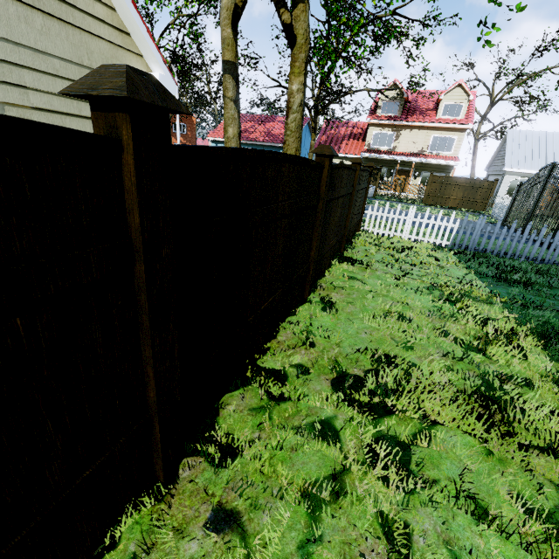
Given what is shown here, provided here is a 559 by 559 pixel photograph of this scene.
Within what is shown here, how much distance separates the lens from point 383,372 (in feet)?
9.73

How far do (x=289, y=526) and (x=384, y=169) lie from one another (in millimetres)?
29601

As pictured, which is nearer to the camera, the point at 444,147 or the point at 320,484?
the point at 320,484

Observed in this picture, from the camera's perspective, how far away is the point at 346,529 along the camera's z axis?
1.69m

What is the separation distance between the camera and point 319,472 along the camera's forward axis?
1995 millimetres

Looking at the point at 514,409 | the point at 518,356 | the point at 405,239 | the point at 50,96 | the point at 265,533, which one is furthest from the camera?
the point at 405,239

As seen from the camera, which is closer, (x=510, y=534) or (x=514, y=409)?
(x=510, y=534)

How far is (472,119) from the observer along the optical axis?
911 inches

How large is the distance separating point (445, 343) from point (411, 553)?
101 inches

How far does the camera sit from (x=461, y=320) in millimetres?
4258

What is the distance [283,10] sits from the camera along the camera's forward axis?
6410 mm

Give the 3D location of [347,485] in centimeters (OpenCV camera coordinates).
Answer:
(44, 135, 183)

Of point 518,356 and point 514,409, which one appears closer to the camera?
point 514,409

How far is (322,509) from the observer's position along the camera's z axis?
178cm

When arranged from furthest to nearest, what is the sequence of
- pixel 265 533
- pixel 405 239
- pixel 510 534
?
1. pixel 405 239
2. pixel 510 534
3. pixel 265 533

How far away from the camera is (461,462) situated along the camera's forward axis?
2.18 m

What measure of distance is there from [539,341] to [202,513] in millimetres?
4864

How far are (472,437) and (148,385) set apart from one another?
8.52 feet

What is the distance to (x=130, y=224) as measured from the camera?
1.17 metres

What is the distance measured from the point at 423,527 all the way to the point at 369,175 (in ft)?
30.0

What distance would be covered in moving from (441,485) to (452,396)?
0.87 meters

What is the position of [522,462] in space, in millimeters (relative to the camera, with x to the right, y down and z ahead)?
(1940, 1459, 2229)

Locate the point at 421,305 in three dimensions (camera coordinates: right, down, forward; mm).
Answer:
(2372, 431, 4672)
